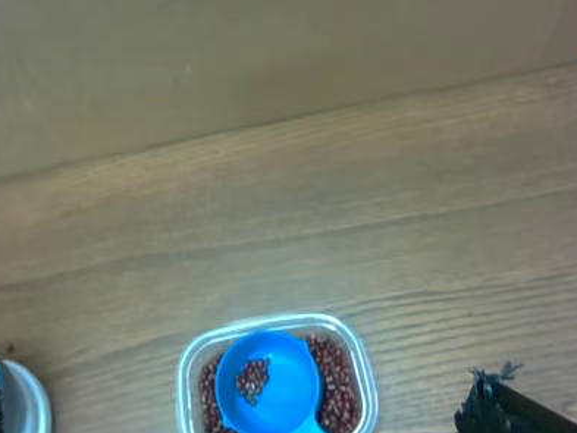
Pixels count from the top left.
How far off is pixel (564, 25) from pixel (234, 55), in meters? 0.374 meters.
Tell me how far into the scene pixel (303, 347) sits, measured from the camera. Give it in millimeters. 409 millimeters.
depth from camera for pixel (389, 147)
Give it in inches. 22.9 inches.
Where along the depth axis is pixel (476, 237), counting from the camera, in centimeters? 51.7 centimeters.
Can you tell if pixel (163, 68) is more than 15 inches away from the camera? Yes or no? Yes.
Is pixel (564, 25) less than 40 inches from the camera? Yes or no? Yes.
